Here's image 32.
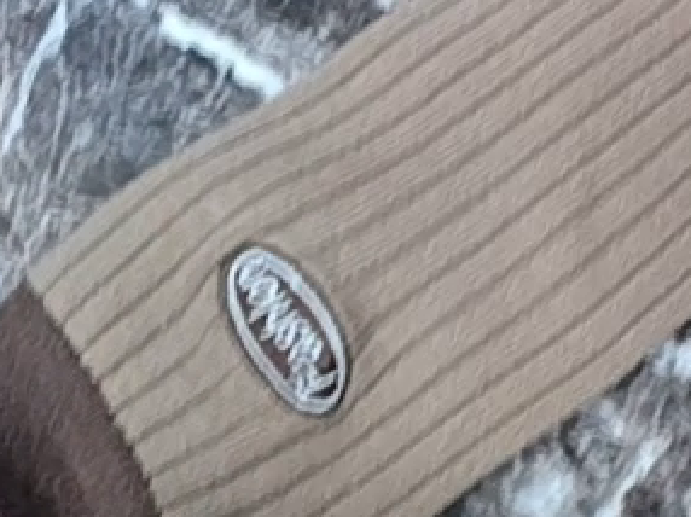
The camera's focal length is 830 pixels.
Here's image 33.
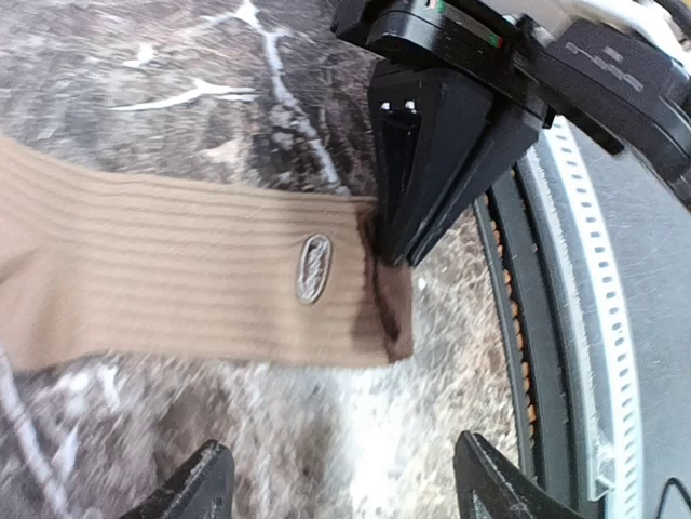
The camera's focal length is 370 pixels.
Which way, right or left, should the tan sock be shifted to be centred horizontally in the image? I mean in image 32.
left
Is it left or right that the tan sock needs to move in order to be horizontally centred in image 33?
right
